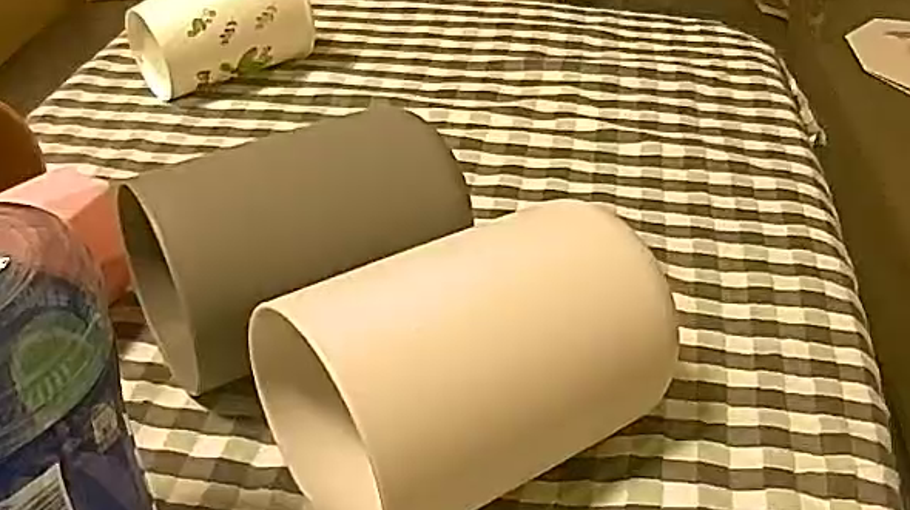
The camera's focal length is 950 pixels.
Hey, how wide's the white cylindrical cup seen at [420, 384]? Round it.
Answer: 6 cm.
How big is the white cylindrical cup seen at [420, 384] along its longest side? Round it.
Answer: 12 cm.
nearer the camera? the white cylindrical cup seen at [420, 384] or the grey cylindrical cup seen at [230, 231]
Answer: The white cylindrical cup.
